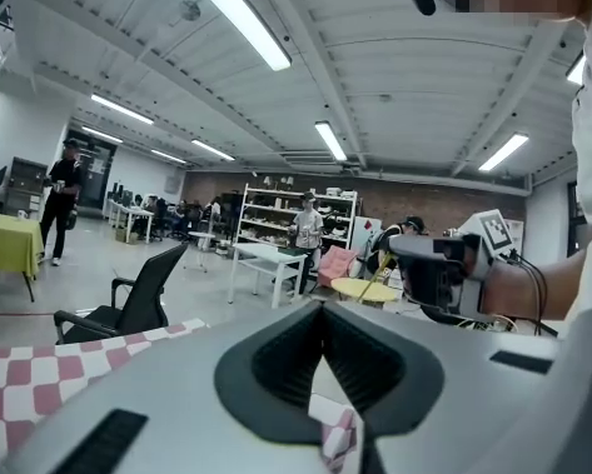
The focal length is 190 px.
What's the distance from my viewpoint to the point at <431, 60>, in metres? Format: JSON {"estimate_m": 1.058}
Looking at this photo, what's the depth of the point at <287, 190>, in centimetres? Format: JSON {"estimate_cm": 464.1}
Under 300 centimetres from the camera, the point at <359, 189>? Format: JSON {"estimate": false}
